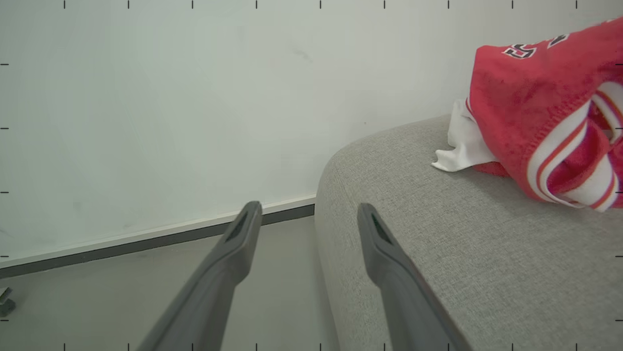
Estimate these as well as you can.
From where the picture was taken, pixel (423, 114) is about 60 cm away.
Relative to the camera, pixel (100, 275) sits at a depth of 64 cm.
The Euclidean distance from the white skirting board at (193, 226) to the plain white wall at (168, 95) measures 35 cm.
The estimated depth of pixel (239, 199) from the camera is 66 cm.
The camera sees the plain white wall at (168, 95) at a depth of 50 cm.
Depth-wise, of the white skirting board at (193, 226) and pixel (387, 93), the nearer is pixel (387, 93).
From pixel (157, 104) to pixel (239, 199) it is 29 cm.
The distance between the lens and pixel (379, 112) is 59 cm.
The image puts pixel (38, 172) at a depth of 54 cm.
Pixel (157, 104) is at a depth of 51 cm.
